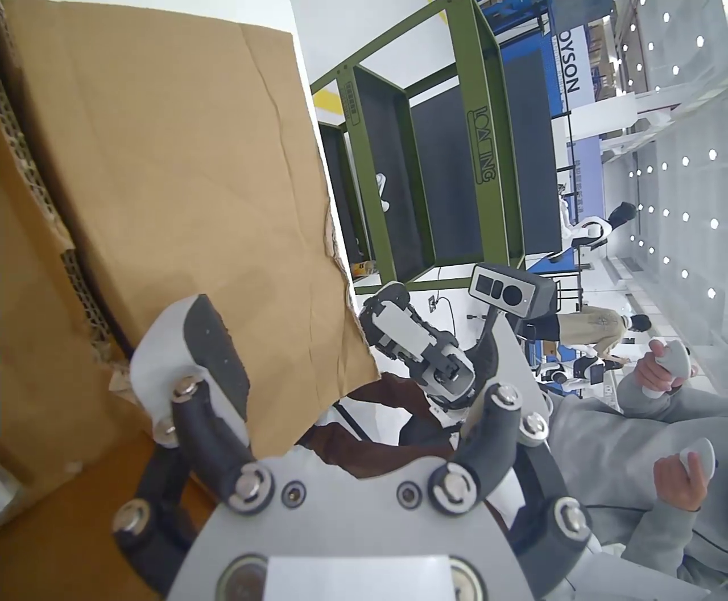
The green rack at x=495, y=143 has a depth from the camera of 0.588 m.
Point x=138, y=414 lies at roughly 0.224 m from the camera.
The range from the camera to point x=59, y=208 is 0.092 m.
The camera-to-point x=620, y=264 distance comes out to 4.546 m.
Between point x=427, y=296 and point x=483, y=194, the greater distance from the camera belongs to point x=427, y=296.
